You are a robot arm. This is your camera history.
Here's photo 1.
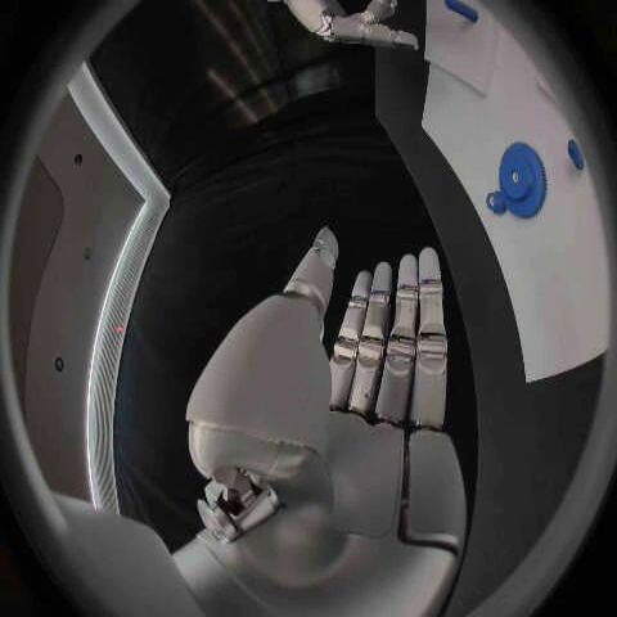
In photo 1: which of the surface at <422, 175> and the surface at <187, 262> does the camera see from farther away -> The surface at <187, 262>
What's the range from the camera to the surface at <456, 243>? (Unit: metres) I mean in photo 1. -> Roughly 0.21 meters
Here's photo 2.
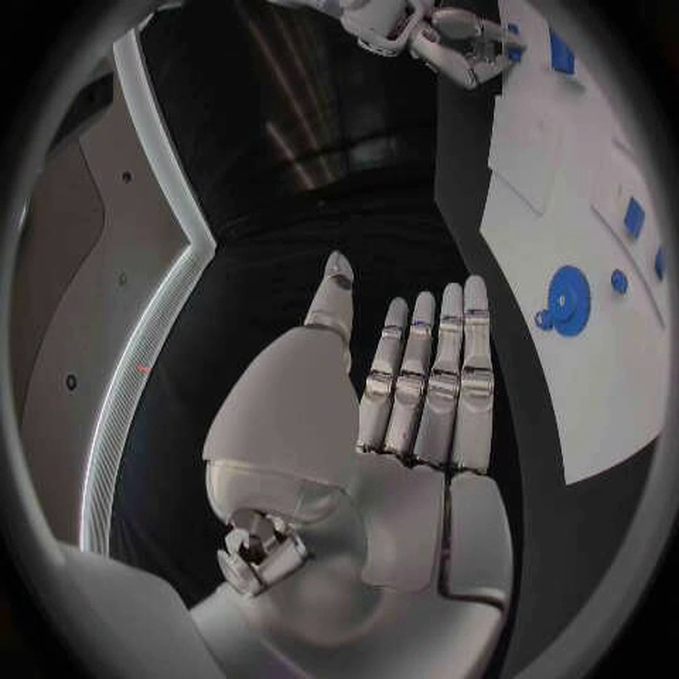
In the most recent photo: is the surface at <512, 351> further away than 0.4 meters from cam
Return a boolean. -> False
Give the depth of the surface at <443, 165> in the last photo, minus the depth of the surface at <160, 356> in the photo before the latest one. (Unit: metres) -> -0.49 meters
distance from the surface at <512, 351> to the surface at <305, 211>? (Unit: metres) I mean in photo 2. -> Roughly 1.38 meters
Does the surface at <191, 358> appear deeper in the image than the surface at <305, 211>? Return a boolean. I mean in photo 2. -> False
